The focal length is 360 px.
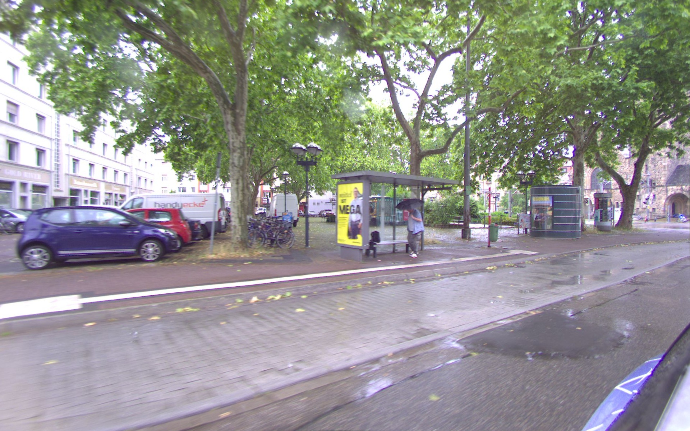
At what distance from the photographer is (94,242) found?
29.0 ft

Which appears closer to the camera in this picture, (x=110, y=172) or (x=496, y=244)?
(x=496, y=244)

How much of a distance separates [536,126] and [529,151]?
4138 millimetres

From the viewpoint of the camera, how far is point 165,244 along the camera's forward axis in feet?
31.1

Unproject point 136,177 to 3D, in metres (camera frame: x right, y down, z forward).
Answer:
(-33.60, -5.41, 58.72)

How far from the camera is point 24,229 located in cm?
837

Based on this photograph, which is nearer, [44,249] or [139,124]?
[44,249]

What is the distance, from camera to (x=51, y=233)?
8.53m

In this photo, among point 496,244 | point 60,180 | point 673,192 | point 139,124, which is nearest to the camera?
point 496,244

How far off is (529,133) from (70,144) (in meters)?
45.6

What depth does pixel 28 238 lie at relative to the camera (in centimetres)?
837

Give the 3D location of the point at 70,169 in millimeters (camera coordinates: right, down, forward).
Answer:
(-28604, -4257, 37815)

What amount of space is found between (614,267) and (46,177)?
4268cm

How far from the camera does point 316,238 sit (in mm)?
18009

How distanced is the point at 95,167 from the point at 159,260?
141 ft

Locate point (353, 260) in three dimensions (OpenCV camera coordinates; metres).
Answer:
(0.37, 1.34, 10.10)

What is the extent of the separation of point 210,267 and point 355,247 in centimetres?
387

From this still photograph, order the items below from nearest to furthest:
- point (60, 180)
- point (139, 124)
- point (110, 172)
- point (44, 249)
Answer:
point (44, 249)
point (139, 124)
point (60, 180)
point (110, 172)

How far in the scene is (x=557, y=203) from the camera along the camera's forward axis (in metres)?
18.4

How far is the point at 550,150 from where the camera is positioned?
3168 centimetres

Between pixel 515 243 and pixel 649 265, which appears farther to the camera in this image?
pixel 515 243

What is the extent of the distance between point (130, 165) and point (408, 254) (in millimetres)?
58300

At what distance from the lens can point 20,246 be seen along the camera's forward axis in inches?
327
